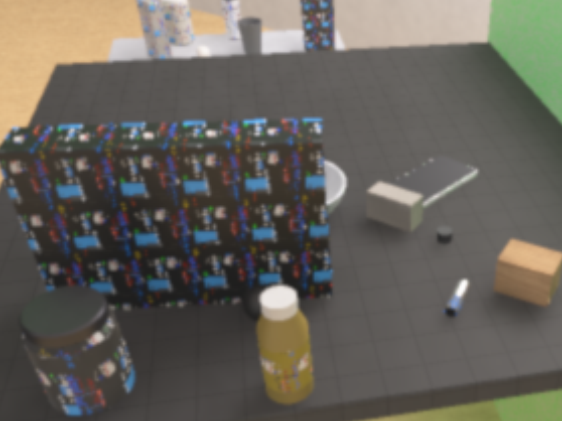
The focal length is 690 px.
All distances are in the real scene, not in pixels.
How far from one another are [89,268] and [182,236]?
0.102 meters

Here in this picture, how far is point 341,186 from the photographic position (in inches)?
35.14

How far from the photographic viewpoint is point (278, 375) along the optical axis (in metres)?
0.612

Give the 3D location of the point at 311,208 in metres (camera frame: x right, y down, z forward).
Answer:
(0.031, -0.002, 0.697)

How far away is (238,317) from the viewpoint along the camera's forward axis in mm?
743

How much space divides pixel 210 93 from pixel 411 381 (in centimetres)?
75.2

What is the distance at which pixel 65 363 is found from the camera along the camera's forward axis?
1.991 ft

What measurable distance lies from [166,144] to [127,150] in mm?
33

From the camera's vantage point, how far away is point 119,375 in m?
0.642

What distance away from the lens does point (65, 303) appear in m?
0.629

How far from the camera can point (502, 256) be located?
71.8 cm

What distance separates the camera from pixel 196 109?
1201 millimetres

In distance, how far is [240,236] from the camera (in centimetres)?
71.8

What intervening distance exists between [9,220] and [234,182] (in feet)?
1.279

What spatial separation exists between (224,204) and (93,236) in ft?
0.434

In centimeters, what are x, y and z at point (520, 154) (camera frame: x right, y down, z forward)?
(35.5, -8.7, 100.3)

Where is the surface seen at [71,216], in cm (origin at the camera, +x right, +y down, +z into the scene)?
(-19.3, 0.9, 71.3)
